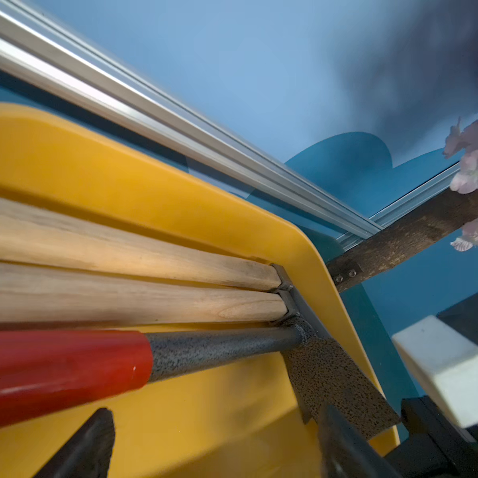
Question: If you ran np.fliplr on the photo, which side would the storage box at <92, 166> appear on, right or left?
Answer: right

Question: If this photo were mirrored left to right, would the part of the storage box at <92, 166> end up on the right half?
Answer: yes

